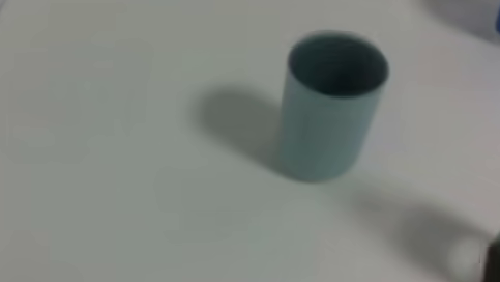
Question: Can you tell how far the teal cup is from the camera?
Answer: The camera is separated from the teal cup by 17.1 inches.

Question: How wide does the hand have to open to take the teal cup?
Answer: To fit around the teal cup, the fingers should spread 2.5 inches.

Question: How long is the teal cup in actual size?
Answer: The estimated length of the teal cup is 4.4 inches.

